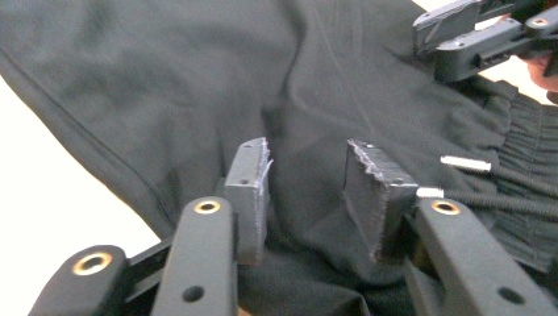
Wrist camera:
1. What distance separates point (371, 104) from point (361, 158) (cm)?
11.5 centimeters.
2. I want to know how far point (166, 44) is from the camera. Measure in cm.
16.6 centimeters.
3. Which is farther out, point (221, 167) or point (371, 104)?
Point (371, 104).
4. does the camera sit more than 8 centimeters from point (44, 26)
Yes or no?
Yes.
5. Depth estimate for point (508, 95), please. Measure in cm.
22.9 centimeters.
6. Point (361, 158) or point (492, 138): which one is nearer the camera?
Point (361, 158).
